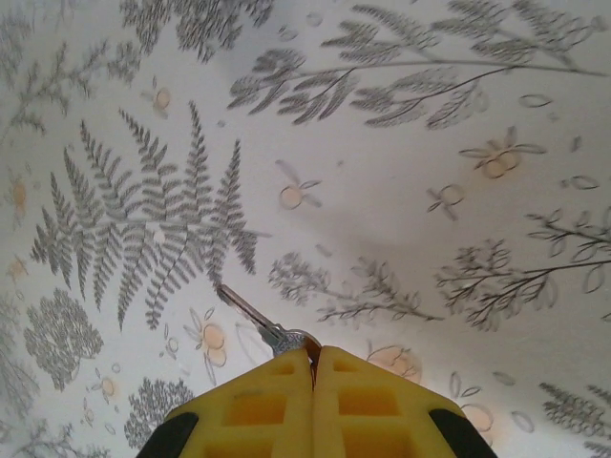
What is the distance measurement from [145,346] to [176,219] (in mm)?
63

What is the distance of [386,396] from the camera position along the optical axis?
0.07 m

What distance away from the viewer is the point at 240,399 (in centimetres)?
7.0

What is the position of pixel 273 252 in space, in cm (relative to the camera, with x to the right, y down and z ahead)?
(-1.2, 0.8, 13.4)

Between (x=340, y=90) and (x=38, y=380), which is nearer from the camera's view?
(x=340, y=90)

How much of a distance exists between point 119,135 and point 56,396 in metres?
0.16

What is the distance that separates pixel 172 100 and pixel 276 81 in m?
0.05

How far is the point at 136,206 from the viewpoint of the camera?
166 millimetres

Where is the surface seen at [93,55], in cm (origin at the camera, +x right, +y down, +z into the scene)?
(-10.0, -8.1, 17.2)

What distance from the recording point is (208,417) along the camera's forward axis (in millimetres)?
62

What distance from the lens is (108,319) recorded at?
0.18 m

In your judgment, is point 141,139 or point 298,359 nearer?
point 298,359

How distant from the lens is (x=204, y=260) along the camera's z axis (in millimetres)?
149

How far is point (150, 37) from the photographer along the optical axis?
15.4cm

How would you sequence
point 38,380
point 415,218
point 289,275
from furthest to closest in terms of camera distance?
1. point 38,380
2. point 289,275
3. point 415,218

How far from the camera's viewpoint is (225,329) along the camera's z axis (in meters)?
0.15

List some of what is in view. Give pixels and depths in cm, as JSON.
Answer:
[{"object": "small silver key", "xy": [249, 313], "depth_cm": 14.1}]

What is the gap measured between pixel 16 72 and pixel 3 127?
1.33 inches
